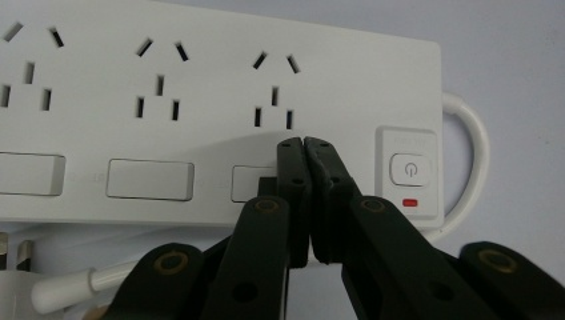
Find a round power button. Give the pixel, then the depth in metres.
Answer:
(407,167), 0.119 metres

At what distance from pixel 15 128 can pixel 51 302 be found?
0.060m

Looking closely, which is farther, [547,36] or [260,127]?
[547,36]

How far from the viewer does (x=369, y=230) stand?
66 mm

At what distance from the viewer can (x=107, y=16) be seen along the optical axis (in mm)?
108

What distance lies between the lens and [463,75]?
0.159 meters

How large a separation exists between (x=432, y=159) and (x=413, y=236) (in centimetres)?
7.0

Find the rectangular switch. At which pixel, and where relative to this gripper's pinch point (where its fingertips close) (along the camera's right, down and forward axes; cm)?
(251,183), offset (-2.2, 0.1, -0.3)

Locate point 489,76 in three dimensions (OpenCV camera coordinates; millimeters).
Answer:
(117, -47, 162)

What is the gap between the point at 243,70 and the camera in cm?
11.4

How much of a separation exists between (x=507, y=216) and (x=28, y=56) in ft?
0.751

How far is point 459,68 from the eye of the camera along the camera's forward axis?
0.521ft

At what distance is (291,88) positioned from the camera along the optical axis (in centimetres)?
11.6

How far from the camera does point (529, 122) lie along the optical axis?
164 millimetres

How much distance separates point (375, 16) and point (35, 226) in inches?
7.30

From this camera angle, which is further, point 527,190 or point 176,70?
point 527,190

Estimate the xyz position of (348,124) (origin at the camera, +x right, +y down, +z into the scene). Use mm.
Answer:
(27, -15, 118)

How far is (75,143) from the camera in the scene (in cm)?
10.2
